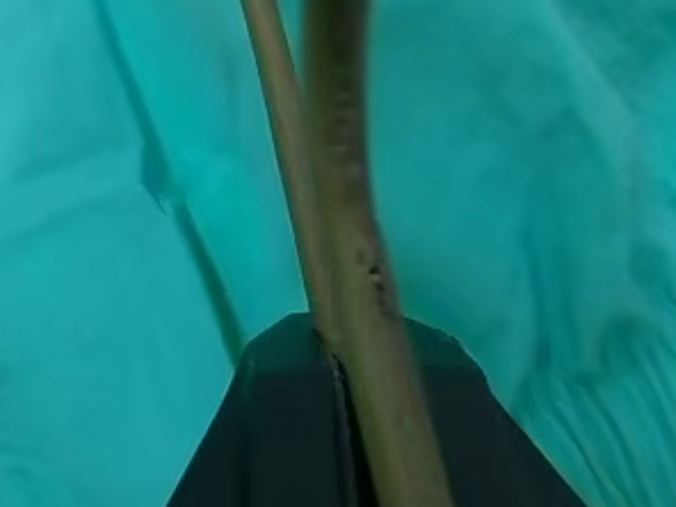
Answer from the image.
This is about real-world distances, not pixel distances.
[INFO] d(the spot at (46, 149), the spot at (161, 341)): 35 millimetres.
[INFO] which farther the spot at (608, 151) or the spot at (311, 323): The spot at (608, 151).
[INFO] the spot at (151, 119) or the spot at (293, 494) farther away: The spot at (151, 119).
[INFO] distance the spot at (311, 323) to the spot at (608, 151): 68 millimetres.
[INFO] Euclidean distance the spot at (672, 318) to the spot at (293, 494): 77 millimetres.
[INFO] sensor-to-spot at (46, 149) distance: 134 millimetres.
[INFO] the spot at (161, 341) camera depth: 128 millimetres.
